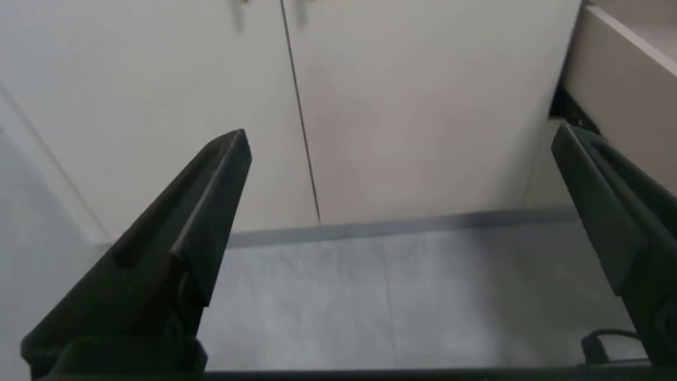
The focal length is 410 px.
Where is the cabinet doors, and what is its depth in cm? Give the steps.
Position in the image: (388, 54)
Endpoints: (296, 75), (556, 75)
Apparent size = 556 - 296 = 260 px
Physical size ≈ 38.8 cm
Distance from the camera = focal length × physical size / apparent size = 410 × 38.8 / 260 = 61.2 cm
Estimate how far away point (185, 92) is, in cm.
56.2
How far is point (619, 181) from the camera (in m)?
0.10
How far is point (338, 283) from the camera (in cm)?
80.9
